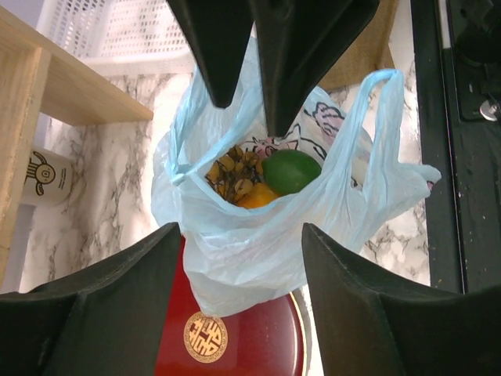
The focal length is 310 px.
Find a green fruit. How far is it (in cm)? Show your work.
Location: (290, 170)
Edge pixels: (268, 186), (307, 155)
Span in pixels = sqrt((307 - 268)^2 + (186 - 155)^2) = 50 px
Actual span: about 6.6 cm
Distance from the camera = focal length * actual span / span in pixels = 310 * 6.6 / 50 = 40.9 cm
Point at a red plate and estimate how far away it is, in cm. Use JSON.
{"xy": [258, 341], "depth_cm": 42.2}
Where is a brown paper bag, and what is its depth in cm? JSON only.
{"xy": [368, 55], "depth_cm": 41.9}
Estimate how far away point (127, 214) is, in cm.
54.0
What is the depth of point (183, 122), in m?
0.199
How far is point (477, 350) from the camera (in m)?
0.039
